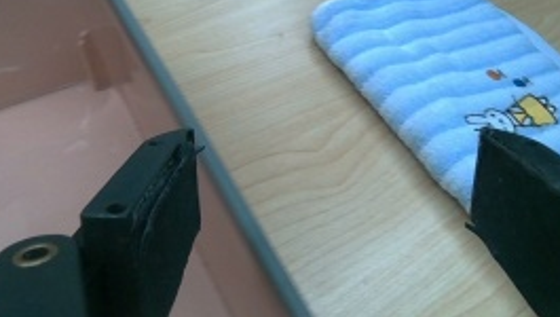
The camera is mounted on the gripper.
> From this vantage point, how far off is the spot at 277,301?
4.8 in from the camera.
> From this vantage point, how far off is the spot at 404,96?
10.0 in from the camera.
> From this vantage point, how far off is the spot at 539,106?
10.2 in from the camera.
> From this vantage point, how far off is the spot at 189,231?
3.6 in from the camera.
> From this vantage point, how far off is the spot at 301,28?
12.6 in from the camera.
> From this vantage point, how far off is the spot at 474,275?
8.5 in from the camera.
